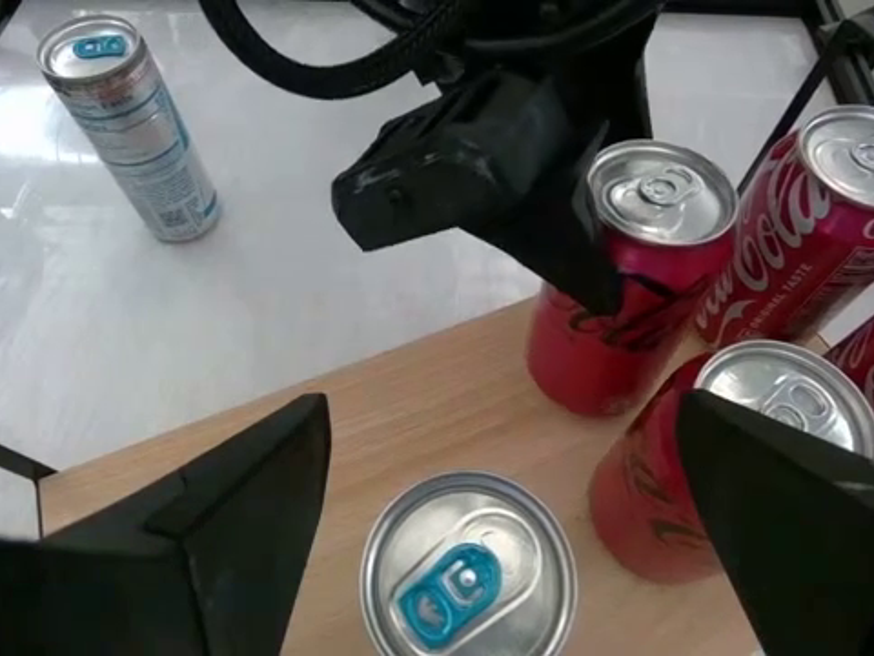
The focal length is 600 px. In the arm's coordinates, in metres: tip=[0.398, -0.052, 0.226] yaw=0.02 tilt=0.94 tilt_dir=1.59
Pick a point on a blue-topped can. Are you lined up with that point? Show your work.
Blue-topped can: pixel (468, 567)
Spot straight below the gripper: (487, 502)
Gap right in the picture: about -0.004 m
Gap up in the picture: about -0.015 m
Picture right, in the arm's axes = (cos(yaw), sin(yaw)) = (cos(0.02), sin(0.02)) = (1.000, 0.020)
Picture up, in the arm's axes = (-sin(yaw), cos(yaw)) = (-0.020, 1.000)
Move = gap right * picture right + gap up * picture up = -0.004 * (1.000, 0.020) + (-0.015) * (-0.020, 1.000) = (-0.004, -0.015) m
Goal = tip + move = (0.398, -0.052) + (-0.004, -0.015) = (0.394, -0.067) m
Length of the move = sqrt((-0.004)^2 + (-0.015)^2) = 0.016 m
Lined up (within 0.02 m)? 0.016 < 0.02, so yes
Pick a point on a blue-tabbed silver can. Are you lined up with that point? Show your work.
Blue-tabbed silver can: pixel (95, 61)
Spot straight below the gripper: (487, 502)
Gap right in the picture: about -0.188 m
Gap up in the picture: about 0.233 m
Picture right, in the arm's axes = (cos(yaw), sin(yaw)) = (cos(0.02), sin(0.02)) = (1.000, 0.020)
Picture up, in the arm's axes = (-sin(yaw), cos(yaw)) = (-0.020, 1.000)
Move = gap right * picture right + gap up * picture up = -0.188 * (1.000, 0.020) + 0.233 * (-0.020, 1.000) = (-0.193, 0.229) m
Goal = tip + move = (0.398, -0.052) + (-0.193, 0.229) = (0.205, 0.177) m
Length of the move = sqrt((-0.193)^2 + 0.229^2) = 0.299 m
Lined up (within 0.02 m)? 0.299 >= 0.02, so no
